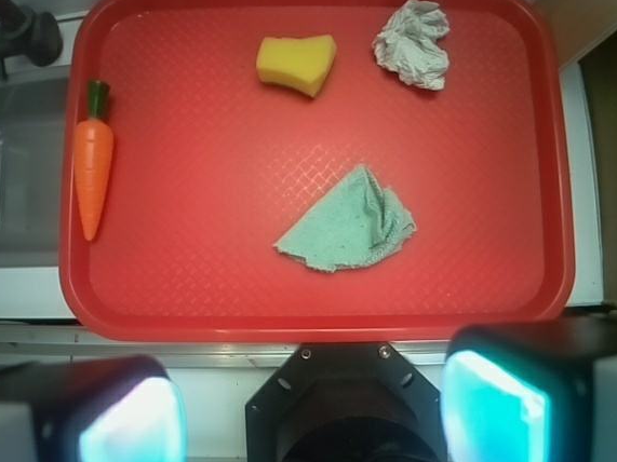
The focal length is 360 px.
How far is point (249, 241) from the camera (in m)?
0.287
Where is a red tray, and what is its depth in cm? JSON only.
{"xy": [528, 301], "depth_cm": 28.7}
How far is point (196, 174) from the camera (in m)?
0.290
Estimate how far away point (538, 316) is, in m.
0.274
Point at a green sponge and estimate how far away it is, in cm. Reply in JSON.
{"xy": [297, 64], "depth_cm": 26.7}
